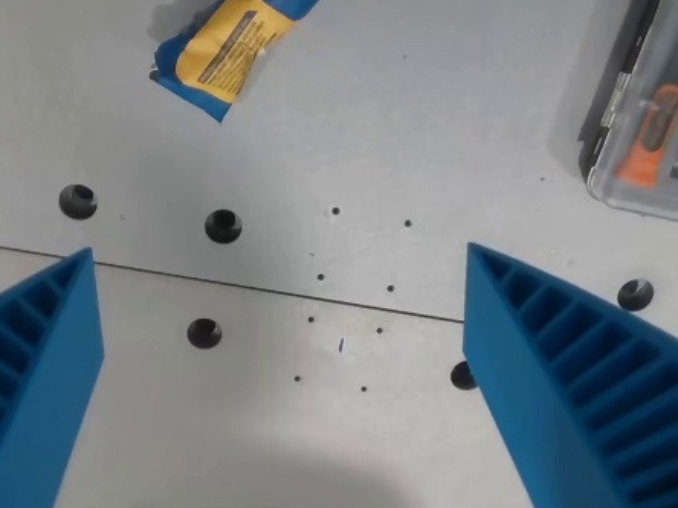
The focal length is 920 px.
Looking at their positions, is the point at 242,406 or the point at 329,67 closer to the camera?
the point at 329,67

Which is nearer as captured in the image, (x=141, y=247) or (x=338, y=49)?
(x=338, y=49)

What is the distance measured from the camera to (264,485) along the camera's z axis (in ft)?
1.701

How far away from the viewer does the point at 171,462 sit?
20.00 inches

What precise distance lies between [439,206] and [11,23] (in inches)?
8.45

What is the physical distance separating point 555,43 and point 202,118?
0.163m

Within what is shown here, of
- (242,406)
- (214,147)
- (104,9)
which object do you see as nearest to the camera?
(104,9)

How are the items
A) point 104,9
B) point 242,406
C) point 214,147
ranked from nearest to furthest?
point 104,9 → point 214,147 → point 242,406

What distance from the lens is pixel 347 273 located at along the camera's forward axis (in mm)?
467

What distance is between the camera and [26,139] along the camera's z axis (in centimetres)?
42.4

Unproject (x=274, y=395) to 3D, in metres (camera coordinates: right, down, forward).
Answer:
(-0.035, 0.077, 0.495)

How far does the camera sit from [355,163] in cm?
44.2

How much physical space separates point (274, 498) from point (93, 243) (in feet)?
0.597

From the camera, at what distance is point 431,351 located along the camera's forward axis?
19.24 inches

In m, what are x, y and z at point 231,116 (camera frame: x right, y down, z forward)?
(-0.050, -0.064, 0.427)

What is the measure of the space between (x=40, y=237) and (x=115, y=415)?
110 mm

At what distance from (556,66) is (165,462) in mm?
291

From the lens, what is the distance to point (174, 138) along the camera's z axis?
430mm

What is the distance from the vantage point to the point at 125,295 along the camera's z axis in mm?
463

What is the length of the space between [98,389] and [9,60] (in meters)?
0.178

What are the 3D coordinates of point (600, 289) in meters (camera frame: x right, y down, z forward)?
(0.133, 0.018, 0.480)

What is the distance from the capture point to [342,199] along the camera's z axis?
44.9cm
